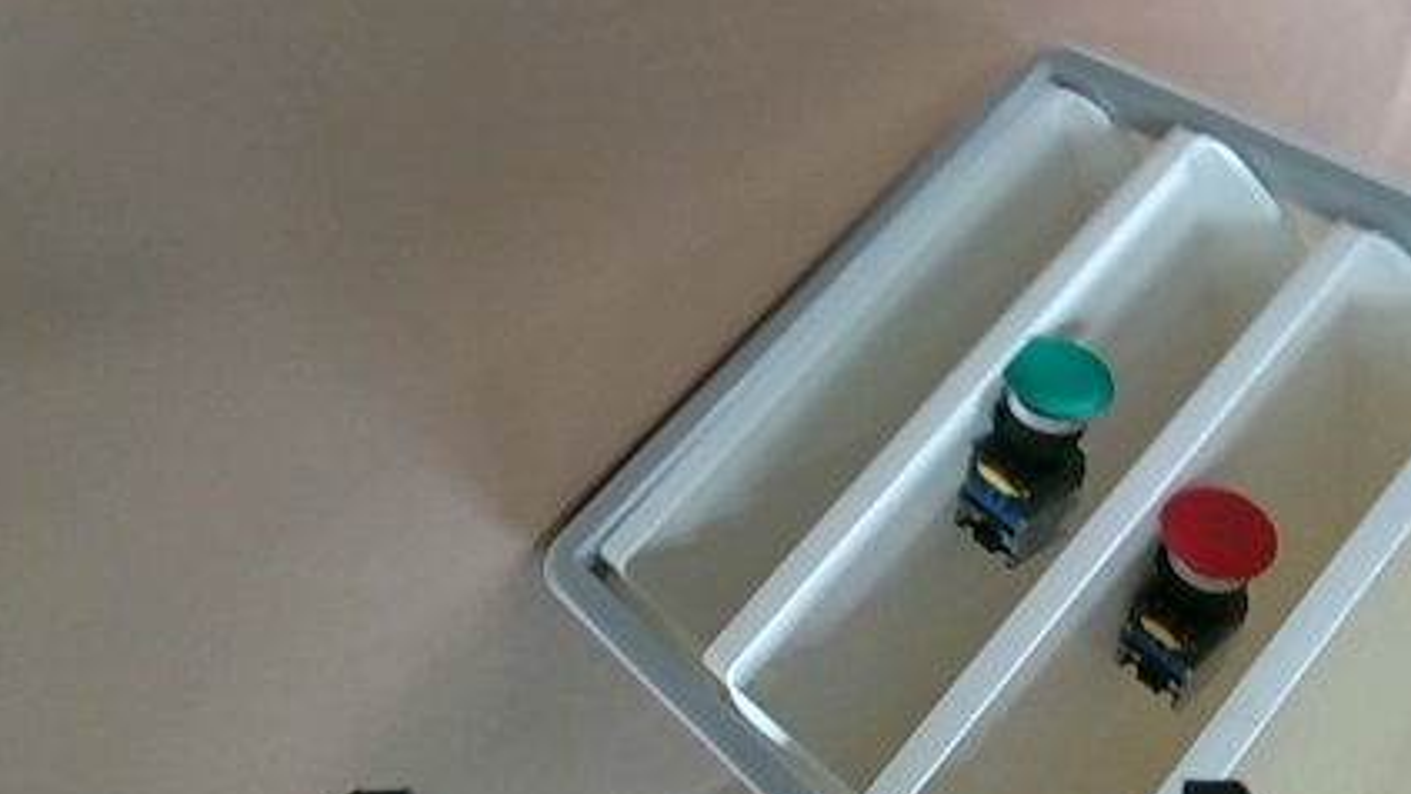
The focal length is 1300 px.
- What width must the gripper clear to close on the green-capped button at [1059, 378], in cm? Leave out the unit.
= 3
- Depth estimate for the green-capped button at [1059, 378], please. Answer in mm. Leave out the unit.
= 438
